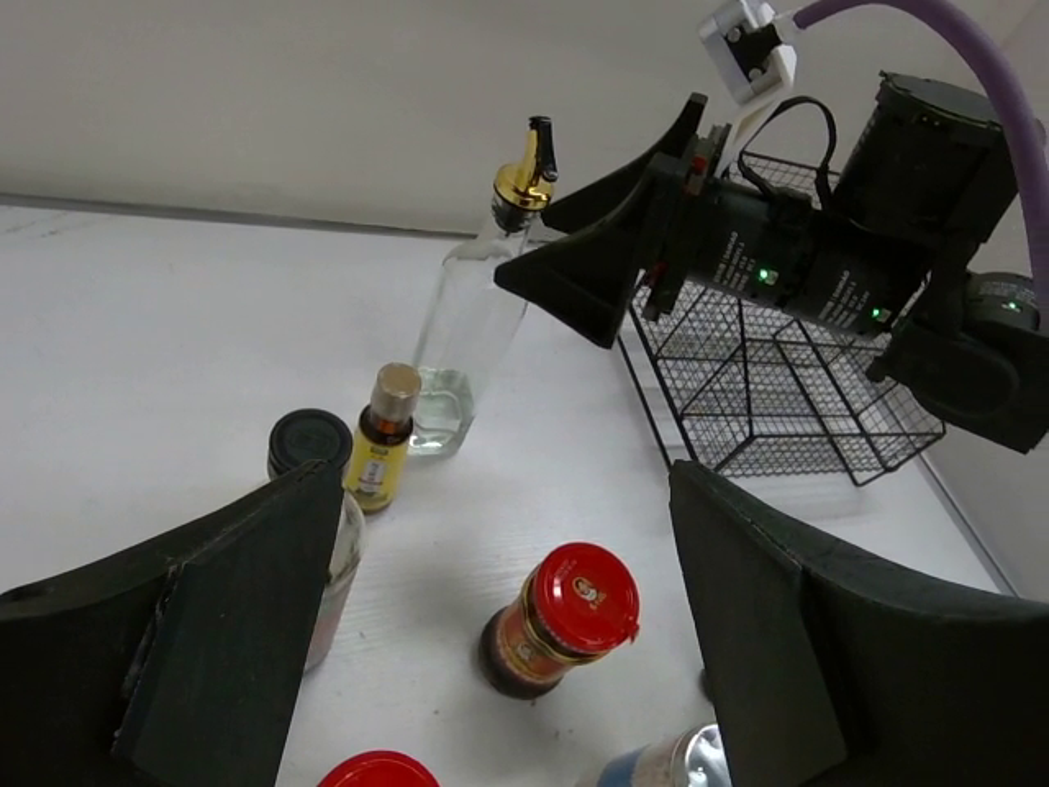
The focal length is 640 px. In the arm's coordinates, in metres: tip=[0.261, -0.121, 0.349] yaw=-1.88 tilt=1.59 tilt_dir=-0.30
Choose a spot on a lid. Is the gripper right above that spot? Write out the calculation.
Lid: at (587, 602)
Going straight down, the gripper lands at: (341, 760)
Error right in the image ~ 0.114 m
Error up in the image ~ 0.065 m
Image right, in the arm's axes = (cos(yaw), sin(yaw)) = (cos(-1.88), sin(-1.88)) = (-0.304, -0.953)
Image up, in the arm's axes = (-sin(yaw), cos(yaw)) = (0.953, -0.304)
Move = error right * image right + error up * image up = 0.114 * (-0.304, -0.953) + 0.065 * (0.953, -0.304) = (0.027, -0.128) m
Goal = tip + move = (0.261, -0.121) + (0.027, -0.128) = (0.288, -0.249) m
Length of the move = sqrt(0.027**2 + (-0.128)**2) = 0.131 m
Lined up (within 0.02 m)? 0.131 >= 0.02, so no
